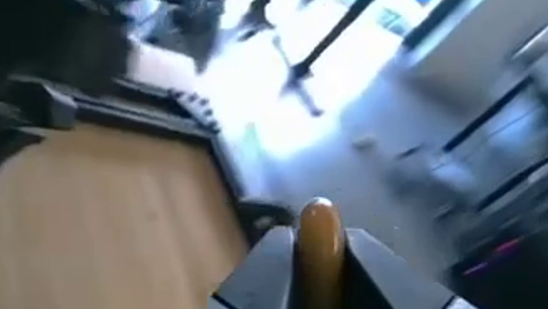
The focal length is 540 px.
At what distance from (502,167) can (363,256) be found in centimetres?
394.9

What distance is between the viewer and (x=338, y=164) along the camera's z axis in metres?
3.064

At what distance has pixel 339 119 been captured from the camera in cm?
348.3

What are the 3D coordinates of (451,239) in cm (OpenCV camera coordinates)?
(110.7, 53.2, 337.5)

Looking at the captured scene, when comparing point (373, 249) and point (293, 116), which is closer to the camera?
point (373, 249)

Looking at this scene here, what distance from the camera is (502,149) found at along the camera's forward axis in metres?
3.778

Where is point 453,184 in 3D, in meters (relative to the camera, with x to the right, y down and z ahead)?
(1.235, 0.208, 3.736)

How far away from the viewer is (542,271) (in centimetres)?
264.1

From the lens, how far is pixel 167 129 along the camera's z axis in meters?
0.632

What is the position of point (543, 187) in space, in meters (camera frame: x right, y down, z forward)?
(1.642, 0.204, 3.299)

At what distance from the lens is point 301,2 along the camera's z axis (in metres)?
4.260

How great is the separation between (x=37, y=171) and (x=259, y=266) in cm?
45.0

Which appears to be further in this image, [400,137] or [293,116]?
[400,137]

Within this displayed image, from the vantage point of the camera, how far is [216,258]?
563 mm

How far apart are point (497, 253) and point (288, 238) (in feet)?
9.796

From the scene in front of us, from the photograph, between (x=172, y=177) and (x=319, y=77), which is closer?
(x=172, y=177)

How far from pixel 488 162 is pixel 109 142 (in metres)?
3.634

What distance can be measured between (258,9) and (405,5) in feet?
4.664

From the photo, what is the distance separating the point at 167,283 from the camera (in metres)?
0.497

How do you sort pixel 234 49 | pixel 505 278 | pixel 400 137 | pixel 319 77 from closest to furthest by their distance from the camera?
1. pixel 505 278
2. pixel 234 49
3. pixel 319 77
4. pixel 400 137

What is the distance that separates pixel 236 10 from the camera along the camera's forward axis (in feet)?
11.360

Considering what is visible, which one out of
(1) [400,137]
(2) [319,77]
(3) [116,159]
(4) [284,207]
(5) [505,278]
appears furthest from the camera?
(1) [400,137]

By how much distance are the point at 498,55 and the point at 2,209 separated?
4.447 meters
